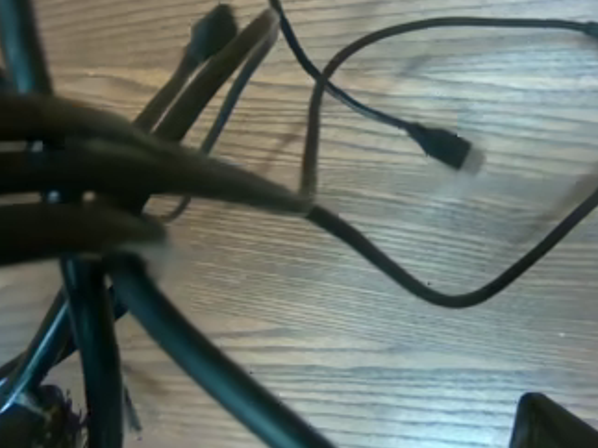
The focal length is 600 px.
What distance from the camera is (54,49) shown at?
0.422m

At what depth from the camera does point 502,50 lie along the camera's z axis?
323 mm

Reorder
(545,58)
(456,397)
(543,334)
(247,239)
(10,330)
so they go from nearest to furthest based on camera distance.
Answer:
(545,58) < (543,334) < (456,397) < (247,239) < (10,330)

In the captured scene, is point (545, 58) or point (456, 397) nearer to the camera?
point (545, 58)

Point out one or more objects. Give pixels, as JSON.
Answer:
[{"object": "cables", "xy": [428, 295]}]

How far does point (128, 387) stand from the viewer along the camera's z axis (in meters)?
0.444

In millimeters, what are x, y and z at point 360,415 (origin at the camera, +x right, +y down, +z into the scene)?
(39, 121, 385)

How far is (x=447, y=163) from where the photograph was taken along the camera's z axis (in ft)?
1.124

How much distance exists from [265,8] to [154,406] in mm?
286

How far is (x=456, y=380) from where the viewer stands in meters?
0.360

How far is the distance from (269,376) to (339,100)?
0.609ft

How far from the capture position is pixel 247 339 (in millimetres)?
404

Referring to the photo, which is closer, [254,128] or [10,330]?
[254,128]

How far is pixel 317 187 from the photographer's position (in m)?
0.371

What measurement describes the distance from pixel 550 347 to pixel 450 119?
0.140 metres

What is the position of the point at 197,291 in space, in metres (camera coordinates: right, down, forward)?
(-0.069, 0.046, 0.412)

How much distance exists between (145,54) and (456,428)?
310mm

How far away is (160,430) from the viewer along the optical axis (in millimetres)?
440
